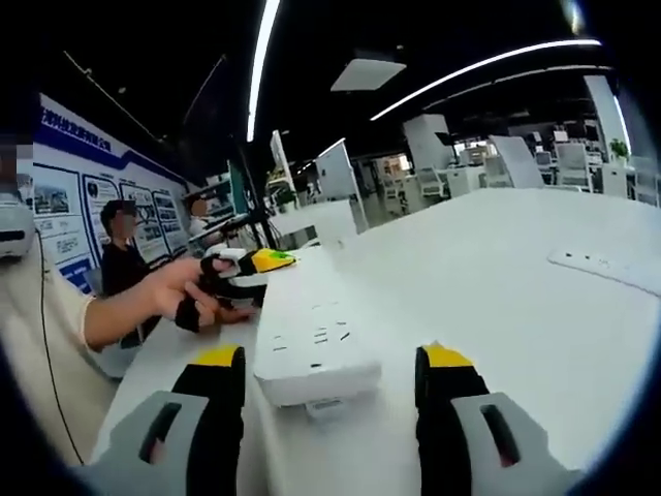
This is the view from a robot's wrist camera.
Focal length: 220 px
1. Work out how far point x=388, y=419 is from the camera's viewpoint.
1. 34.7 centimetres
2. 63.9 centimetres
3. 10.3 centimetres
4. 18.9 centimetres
3.
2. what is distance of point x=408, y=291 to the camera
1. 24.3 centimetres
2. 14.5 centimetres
1.
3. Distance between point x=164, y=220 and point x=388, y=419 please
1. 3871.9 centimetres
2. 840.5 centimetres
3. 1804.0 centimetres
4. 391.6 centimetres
4.
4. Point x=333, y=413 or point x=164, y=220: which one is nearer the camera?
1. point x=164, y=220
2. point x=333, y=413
2.
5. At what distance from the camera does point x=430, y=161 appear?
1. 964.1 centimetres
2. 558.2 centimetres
2.
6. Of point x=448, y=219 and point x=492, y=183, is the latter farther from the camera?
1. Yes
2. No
1.
